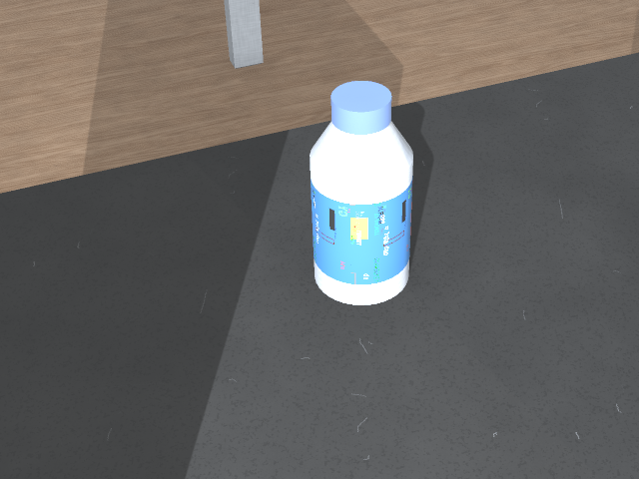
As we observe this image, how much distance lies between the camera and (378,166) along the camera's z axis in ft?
1.61

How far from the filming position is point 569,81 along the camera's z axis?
0.72 meters

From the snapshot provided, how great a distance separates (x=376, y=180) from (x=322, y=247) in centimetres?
5.8

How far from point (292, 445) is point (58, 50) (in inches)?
75.13

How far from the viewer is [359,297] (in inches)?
21.17

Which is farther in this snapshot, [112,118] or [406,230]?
[112,118]

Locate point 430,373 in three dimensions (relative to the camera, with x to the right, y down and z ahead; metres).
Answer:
(0.056, 0.068, 0.501)

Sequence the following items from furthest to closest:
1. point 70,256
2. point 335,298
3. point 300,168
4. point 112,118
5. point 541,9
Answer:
point 541,9 → point 112,118 → point 300,168 → point 70,256 → point 335,298

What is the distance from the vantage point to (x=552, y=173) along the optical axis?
632 mm

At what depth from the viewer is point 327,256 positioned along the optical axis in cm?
52.9

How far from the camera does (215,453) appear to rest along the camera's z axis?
1.526 feet

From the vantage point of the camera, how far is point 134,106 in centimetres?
201.7

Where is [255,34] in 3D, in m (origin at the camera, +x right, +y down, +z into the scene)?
(-0.136, -0.433, 2.088)

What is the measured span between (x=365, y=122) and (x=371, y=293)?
10.3 centimetres

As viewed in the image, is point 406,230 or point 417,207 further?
point 417,207

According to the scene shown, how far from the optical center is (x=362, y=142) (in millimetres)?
487

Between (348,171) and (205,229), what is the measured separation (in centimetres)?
13.9

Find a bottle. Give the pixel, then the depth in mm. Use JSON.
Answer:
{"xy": [361, 198], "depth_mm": 495}
